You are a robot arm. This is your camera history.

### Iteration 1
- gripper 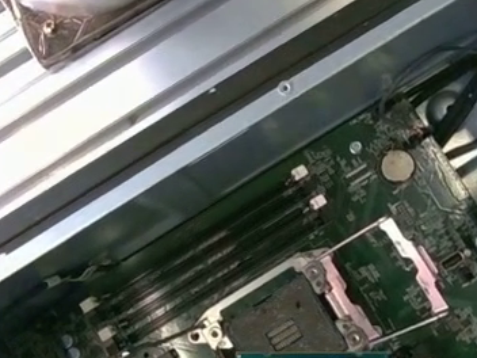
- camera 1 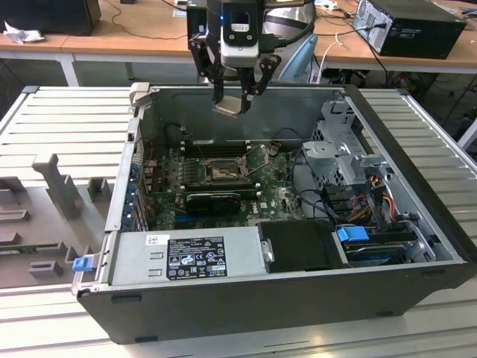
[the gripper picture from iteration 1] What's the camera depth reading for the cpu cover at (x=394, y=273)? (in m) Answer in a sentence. I'd say 0.319 m.
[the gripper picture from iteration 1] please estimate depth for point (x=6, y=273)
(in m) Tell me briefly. Maybe 0.191 m.

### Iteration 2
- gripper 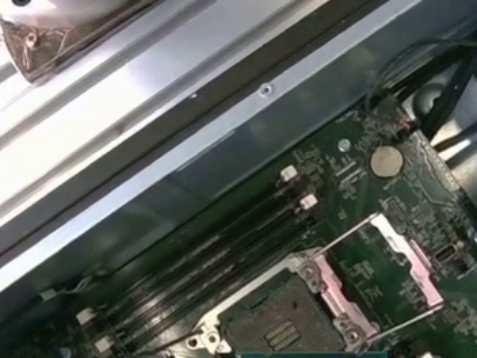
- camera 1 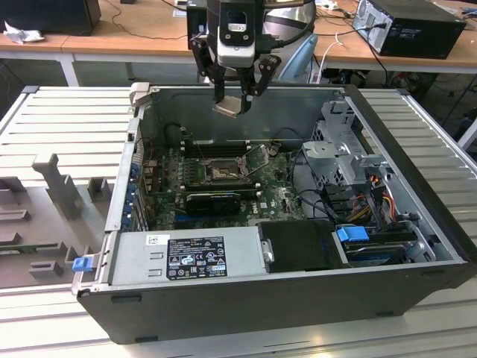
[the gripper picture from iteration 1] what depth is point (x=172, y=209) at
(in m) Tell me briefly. 0.302 m, roughly.

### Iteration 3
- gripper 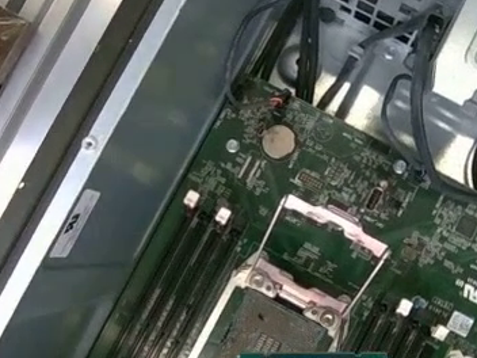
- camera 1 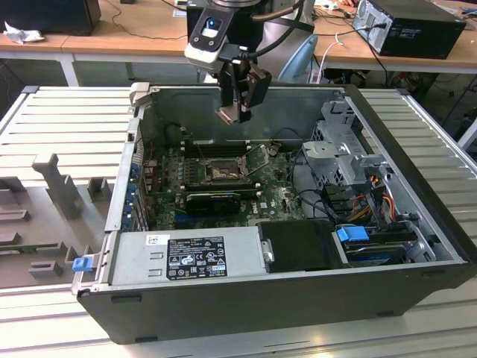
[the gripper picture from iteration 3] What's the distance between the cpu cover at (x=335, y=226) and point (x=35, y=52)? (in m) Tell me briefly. Around 0.230 m, point to point.
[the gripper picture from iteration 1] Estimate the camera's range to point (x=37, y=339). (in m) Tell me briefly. Around 0.335 m.
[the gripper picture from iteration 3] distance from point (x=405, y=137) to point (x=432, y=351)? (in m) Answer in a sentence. I get 0.132 m.
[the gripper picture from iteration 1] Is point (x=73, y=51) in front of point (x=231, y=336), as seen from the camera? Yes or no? no
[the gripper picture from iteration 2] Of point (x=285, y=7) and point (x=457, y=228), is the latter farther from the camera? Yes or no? no
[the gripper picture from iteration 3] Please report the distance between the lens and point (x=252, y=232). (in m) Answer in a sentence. Point (x=252, y=232) sits about 0.320 m away.
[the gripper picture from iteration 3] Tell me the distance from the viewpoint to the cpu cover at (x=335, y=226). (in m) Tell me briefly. Approximately 0.316 m.
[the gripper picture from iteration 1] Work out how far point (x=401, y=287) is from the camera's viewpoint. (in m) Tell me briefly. About 0.318 m from the camera.
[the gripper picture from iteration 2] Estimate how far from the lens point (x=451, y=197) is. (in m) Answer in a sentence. I'd estimate 0.323 m.
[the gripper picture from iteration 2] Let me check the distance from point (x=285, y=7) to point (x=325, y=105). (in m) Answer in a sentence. They're about 0.111 m apart.
